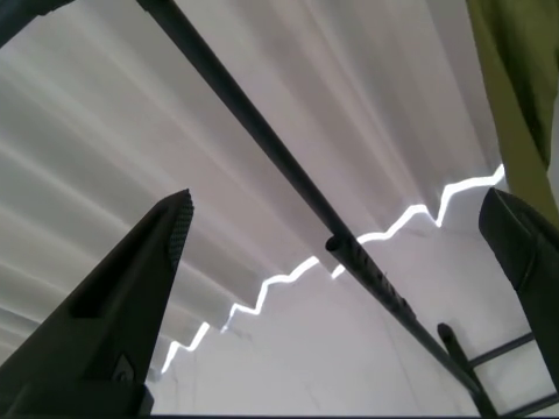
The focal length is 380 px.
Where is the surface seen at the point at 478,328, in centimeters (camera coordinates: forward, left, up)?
(100.3, -55.1, -33.1)

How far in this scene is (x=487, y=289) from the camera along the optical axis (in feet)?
3.45

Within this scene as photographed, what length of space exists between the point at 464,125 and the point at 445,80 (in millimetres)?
177

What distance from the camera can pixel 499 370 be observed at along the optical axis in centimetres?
92.1

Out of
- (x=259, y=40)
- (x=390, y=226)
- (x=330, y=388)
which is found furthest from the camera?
(x=390, y=226)

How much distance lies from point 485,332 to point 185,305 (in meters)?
1.02

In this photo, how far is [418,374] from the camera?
1023mm

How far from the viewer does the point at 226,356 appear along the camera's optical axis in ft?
4.83

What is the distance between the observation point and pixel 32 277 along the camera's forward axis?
4.053 ft

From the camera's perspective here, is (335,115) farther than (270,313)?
No

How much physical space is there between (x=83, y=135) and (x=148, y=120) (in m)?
0.17

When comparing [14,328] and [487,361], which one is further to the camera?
[14,328]

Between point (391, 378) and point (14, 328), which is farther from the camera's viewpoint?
point (14, 328)

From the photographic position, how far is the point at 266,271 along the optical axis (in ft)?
4.66

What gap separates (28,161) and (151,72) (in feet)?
1.31

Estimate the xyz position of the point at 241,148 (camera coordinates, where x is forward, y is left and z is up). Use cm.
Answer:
(108.1, 10.4, 17.3)

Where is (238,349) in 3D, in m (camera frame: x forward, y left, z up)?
(1.457, 0.155, -0.539)

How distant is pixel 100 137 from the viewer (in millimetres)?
998

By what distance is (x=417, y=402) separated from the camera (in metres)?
0.98

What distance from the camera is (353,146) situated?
1134 millimetres

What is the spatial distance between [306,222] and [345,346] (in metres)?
0.42

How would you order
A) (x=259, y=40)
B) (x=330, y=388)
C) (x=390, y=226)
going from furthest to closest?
(x=390, y=226) → (x=330, y=388) → (x=259, y=40)

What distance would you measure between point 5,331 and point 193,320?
62.9cm
